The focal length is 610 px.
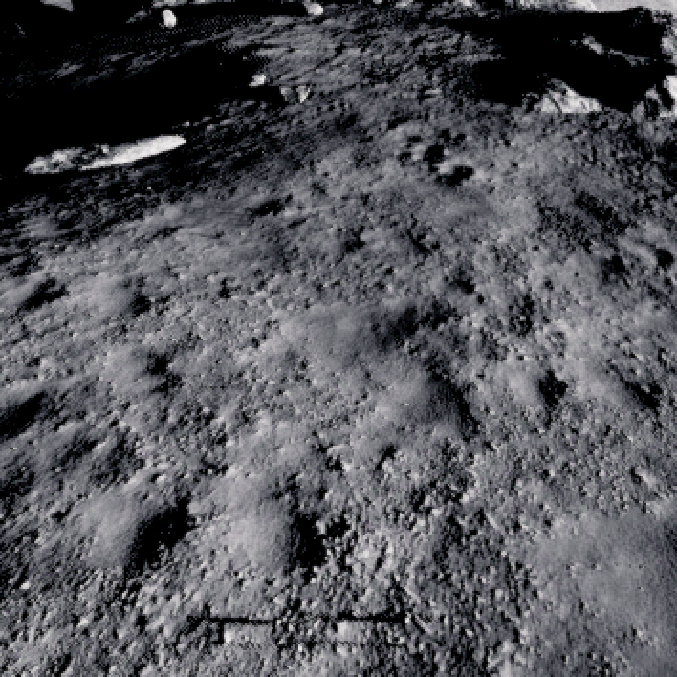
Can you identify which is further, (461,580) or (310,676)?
(461,580)

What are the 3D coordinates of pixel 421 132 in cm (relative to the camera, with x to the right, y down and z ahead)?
(201, -472, 1461)

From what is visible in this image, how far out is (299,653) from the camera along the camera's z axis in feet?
12.3

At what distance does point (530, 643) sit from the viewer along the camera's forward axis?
12.4ft

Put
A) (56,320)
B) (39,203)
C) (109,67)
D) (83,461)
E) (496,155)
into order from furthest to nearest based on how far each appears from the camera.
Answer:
(109,67) → (496,155) → (39,203) → (56,320) → (83,461)

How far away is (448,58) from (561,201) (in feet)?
37.5

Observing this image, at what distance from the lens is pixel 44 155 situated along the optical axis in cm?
1250

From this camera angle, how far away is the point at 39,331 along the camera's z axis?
270 inches

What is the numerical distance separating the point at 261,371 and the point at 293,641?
309cm

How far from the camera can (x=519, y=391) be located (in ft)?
20.8

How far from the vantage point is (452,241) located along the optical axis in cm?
966

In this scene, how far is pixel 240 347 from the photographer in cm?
683

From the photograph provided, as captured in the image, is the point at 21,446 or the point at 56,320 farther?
the point at 56,320

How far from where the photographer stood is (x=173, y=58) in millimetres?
20793

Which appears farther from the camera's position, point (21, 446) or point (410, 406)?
point (410, 406)

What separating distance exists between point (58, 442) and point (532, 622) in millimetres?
4044

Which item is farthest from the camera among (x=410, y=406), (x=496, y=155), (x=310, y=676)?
(x=496, y=155)

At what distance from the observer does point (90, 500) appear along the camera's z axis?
15.7 ft

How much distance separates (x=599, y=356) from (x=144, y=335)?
5.20 metres

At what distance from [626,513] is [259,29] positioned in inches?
907

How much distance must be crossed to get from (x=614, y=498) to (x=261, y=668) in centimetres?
320

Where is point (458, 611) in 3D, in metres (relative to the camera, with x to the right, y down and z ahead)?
(0.84, 1.90, 4.04)

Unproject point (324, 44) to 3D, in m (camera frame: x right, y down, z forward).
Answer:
(-0.34, -9.72, 21.67)
